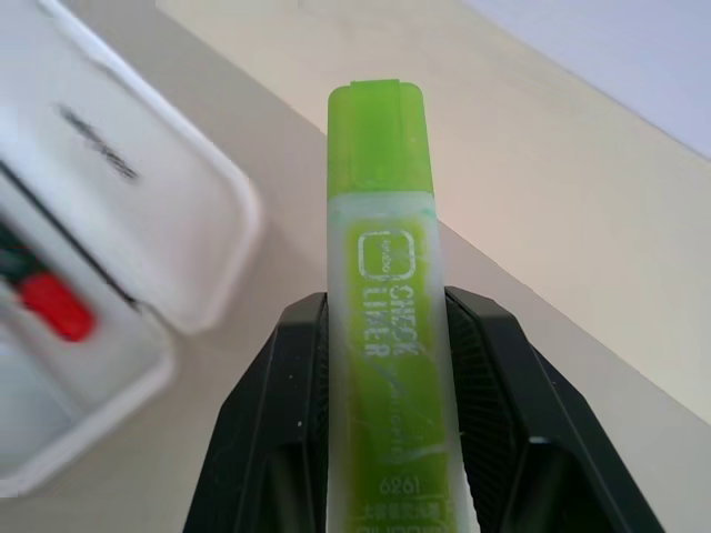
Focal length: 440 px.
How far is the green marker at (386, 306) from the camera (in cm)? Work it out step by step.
Real size ~ 2.2 cm
Edges: (329, 306), (445, 306)
Size in the image = 445 - 329 = 116 px
Depth = focal length * real size / size in the image = 440 * 2.2 / 116 = 8.3 cm
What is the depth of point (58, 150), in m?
0.213
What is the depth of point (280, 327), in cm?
7.6
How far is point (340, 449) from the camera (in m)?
0.076
